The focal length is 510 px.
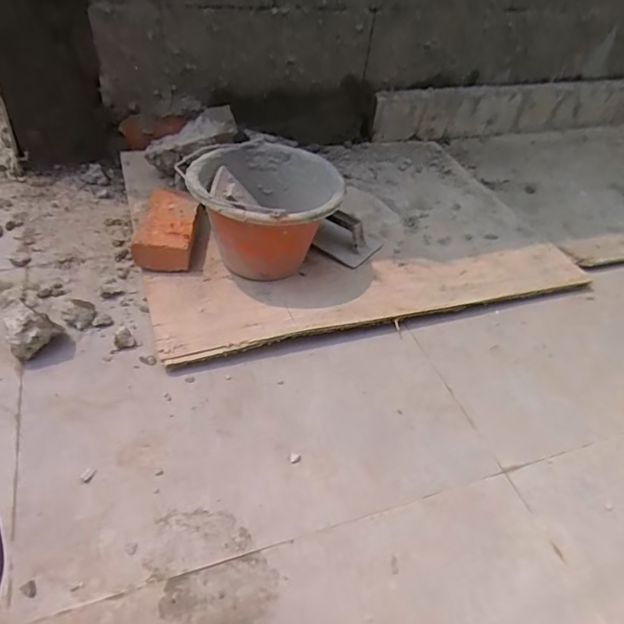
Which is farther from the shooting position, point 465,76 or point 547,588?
point 465,76

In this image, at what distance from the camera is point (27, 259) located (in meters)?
0.890

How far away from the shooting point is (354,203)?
3.804ft

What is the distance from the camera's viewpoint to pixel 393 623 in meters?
0.544

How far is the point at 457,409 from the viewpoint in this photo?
0.756m

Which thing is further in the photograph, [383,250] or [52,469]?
[383,250]

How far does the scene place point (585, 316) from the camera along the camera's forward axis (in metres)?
0.937

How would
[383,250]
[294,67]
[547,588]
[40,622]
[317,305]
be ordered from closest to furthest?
[40,622] → [547,588] → [317,305] → [383,250] → [294,67]

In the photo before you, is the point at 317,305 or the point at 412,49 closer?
the point at 317,305

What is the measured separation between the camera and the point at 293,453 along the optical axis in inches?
26.58

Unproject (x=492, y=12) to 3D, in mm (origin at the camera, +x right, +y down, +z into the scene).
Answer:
(452, -751, 1288)

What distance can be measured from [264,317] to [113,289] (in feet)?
0.867

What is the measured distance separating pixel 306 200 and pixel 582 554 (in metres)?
0.693

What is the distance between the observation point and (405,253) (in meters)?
1.026

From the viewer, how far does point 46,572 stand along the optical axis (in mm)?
548

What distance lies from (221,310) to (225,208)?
171mm

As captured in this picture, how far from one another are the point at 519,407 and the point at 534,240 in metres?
0.467

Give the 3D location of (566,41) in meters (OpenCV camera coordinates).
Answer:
(0.688, -0.734, 1.394)

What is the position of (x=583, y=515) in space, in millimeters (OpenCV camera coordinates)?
(345, 258, 653)

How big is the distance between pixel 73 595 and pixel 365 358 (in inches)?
18.95

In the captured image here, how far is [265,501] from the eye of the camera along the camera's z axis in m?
0.626

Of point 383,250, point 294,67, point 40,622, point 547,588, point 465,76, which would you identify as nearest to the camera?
point 40,622

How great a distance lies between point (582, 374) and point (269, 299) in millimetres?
526
